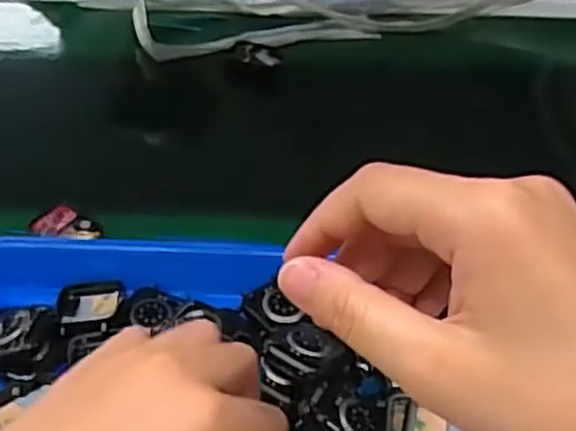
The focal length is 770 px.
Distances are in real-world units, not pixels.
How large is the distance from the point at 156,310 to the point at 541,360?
26.5cm

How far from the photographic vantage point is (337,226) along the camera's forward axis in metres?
0.240

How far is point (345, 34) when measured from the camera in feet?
2.372

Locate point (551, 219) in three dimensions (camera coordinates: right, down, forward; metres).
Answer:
(0.071, 0.001, 0.208)

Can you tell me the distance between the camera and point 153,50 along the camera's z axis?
0.677 m

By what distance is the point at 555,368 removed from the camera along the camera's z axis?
19.2 cm

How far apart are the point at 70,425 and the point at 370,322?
0.349 feet

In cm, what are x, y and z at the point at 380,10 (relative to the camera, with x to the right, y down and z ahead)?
(8.7, -19.2, 74.1)

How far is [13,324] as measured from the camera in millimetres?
397

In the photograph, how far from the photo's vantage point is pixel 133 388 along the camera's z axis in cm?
25.4

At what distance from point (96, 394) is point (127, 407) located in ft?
0.047

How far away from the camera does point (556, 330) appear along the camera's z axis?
0.193m

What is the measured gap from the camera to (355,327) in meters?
0.221

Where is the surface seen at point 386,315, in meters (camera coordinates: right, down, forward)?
(0.028, 0.029, 0.218)

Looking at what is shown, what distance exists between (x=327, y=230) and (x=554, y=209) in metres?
0.067

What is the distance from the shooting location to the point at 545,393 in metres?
0.193
